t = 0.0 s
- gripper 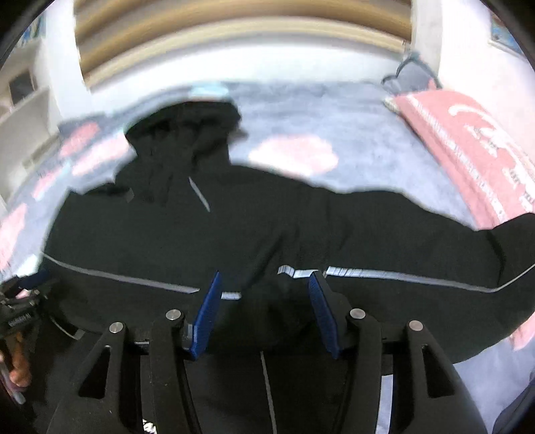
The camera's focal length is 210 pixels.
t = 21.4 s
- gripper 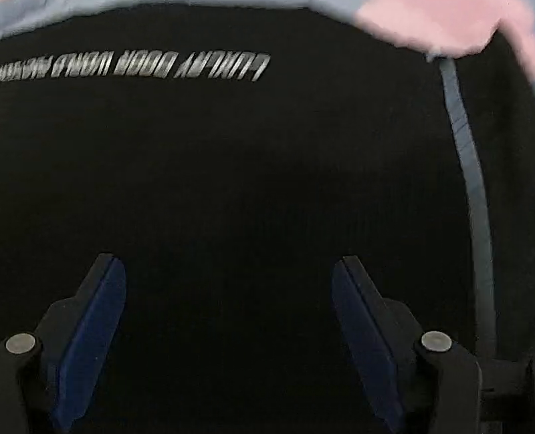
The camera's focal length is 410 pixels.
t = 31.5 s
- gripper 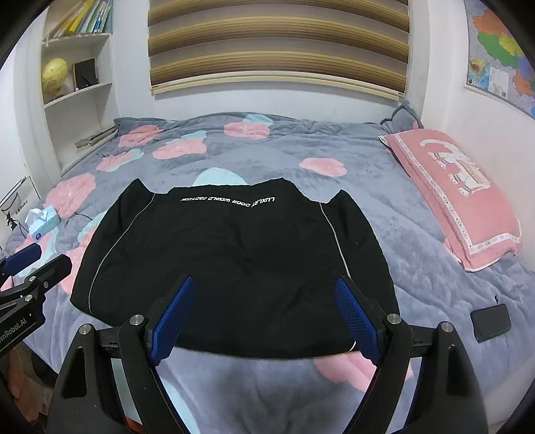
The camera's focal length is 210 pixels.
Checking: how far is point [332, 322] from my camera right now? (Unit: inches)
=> 9.4
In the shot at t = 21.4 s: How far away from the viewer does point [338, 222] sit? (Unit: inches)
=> 7.5
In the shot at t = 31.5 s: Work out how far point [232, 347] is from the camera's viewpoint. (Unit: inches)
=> 8.9
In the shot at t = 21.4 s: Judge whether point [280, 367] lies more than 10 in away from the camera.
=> no
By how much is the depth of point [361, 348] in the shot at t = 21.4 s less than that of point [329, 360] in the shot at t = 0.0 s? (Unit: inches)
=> 1.6
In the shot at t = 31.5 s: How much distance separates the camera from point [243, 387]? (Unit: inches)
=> 7.7
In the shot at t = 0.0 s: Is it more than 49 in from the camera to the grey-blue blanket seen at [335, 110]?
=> no
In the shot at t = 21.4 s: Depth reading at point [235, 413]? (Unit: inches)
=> 6.4
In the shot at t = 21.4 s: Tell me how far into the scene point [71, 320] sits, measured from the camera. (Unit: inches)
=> 3.3
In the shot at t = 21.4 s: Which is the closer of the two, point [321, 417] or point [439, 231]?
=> point [321, 417]
